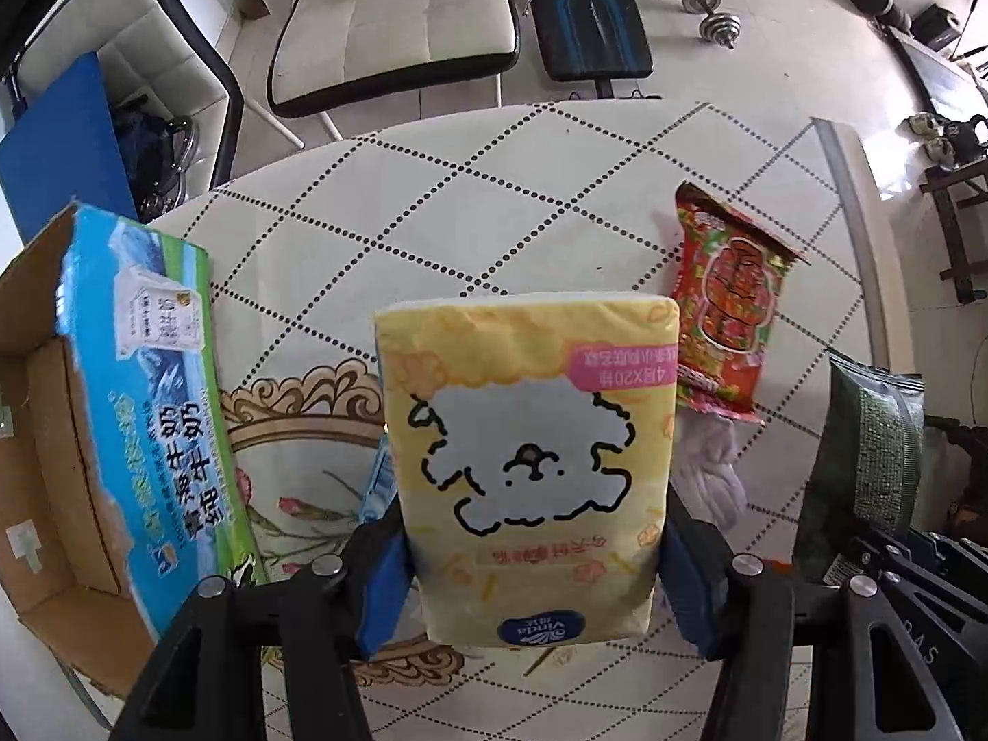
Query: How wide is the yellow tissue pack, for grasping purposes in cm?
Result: 6
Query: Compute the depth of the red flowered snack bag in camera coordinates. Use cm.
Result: 19
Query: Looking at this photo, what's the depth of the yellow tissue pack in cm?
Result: 8
